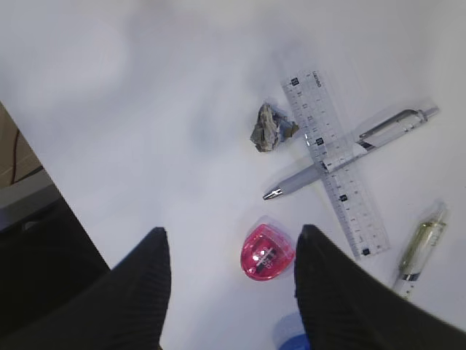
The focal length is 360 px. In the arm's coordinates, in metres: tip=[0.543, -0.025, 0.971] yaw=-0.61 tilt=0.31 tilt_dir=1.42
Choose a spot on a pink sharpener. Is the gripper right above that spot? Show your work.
Pink sharpener: at (268, 251)
Where the gripper would land: (256, 158)
Error right in the picture ≈ 0.011 m
Error up in the picture ≈ -0.072 m
Picture right, in the arm's axes = (cos(yaw), sin(yaw)) = (cos(-0.61), sin(-0.61)) = (0.820, -0.573)
Picture up, in the arm's axes = (-sin(yaw), cos(yaw)) = (0.573, 0.820)
Move = error right × picture right + error up × picture up = 0.011 × (0.820, -0.573) + (-0.072) × (0.573, 0.820) = (-0.032, -0.065) m
Goal = tip + move = (0.543, -0.025) + (-0.032, -0.065) = (0.511, -0.090) m
Distance to move = √((-0.032)² + (-0.065)²) = 0.072 m
Lined up (within 0.02 m)? 0.072 ≥ 0.02, so no
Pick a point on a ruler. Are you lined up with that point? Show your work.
Ruler: at (335, 164)
Where the gripper would land: (256, 158)
Error right in the picture ≈ 0.063 m
Error up in the picture ≈ -0.003 m
Picture right, in the arm's axes = (cos(yaw), sin(yaw)) = (cos(-0.61), sin(-0.61)) = (0.820, -0.573)
Picture up, in the arm's axes = (-sin(yaw), cos(yaw)) = (0.573, 0.820)
Move = error right × picture right + error up × picture up = 0.063 × (0.820, -0.573) + (-0.003) × (0.573, 0.820) = (0.050, -0.039) m
Goal = tip + move = (0.543, -0.025) + (0.050, -0.039) = (0.593, -0.064) m
Distance to move = √(0.050² + (-0.039)²) = 0.063 m
Lined up (within 0.02 m)? 0.063 ≥ 0.02, so no
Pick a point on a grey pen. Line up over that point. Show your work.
Grey pen: at (350, 152)
Where the gripper would land: (256, 158)
Error right in the picture ≈ 0.074 m
Error up in the picture ≈ 0.007 m
Picture right, in the arm's axes = (cos(yaw), sin(yaw)) = (cos(-0.61), sin(-0.61)) = (0.820, -0.573)
Picture up, in the arm's axes = (-sin(yaw), cos(yaw)) = (0.573, 0.820)
Move = error right × picture right + error up × picture up = 0.074 × (0.820, -0.573) + 0.007 × (0.573, 0.820) = (0.065, -0.037) m
Goal = tip + move = (0.543, -0.025) + (0.065, -0.037) = (0.608, -0.062) m
Distance to move = √(0.065² + (-0.037)²) = 0.075 m
Lined up to begin with (within 0.02 m)? 0.075 ≥ 0.02, so no
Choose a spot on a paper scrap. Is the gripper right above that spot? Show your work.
Paper scrap: at (271, 127)
Where the gripper would land: (256, 158)
Error right in the picture ≈ 0.011 m
Error up in the picture ≈ 0.027 m
Picture right, in the arm's axes = (cos(yaw), sin(yaw)) = (cos(-0.61), sin(-0.61)) = (0.820, -0.573)
Picture up, in the arm's axes = (-sin(yaw), cos(yaw)) = (0.573, 0.820)
Move = error right × picture right + error up × picture up = 0.011 × (0.820, -0.573) + 0.027 × (0.573, 0.820) = (0.024, 0.016) m
Goal = tip + move = (0.543, -0.025) + (0.024, 0.016) = (0.567, -0.009) m
Distance to move = √(0.024² + 0.016²) = 0.029 m
Lined up (within 0.02 m)? 0.029 ≥ 0.02, so no
